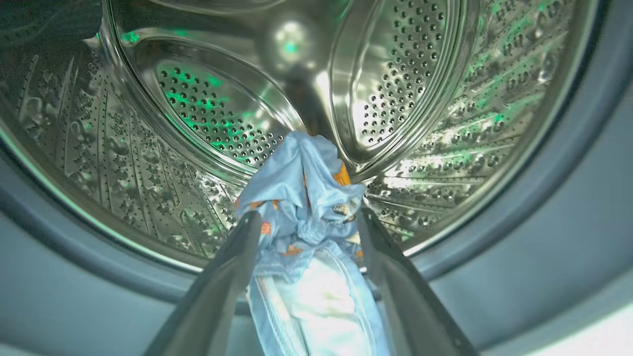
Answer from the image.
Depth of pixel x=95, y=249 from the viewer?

~6 in

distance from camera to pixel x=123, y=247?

~6 in

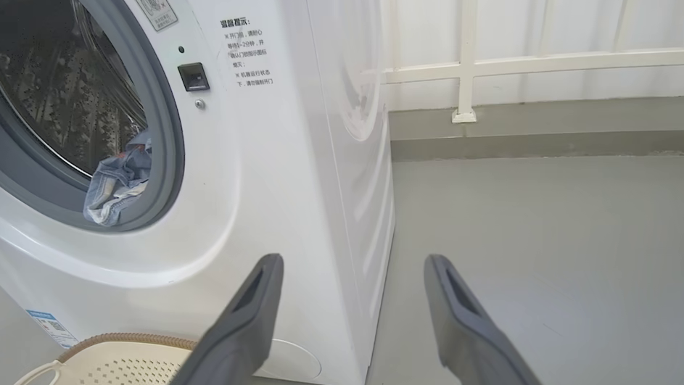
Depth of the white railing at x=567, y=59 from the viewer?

~34 in

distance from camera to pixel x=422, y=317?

~23 in

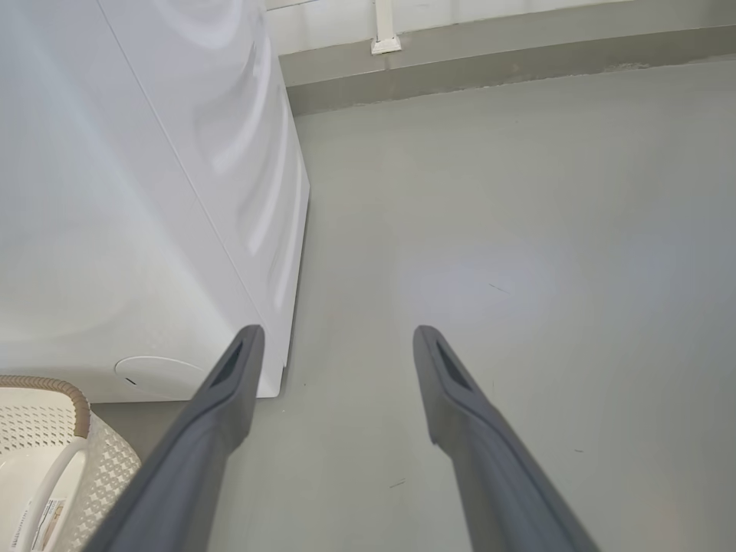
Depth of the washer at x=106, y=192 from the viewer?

~7 in

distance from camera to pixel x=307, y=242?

~23 in

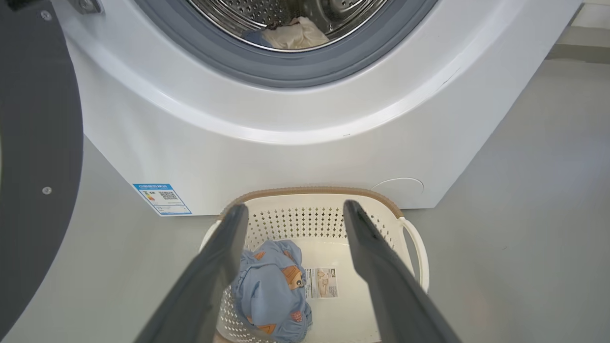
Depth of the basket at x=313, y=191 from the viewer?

~15 in

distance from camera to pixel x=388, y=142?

~13 in

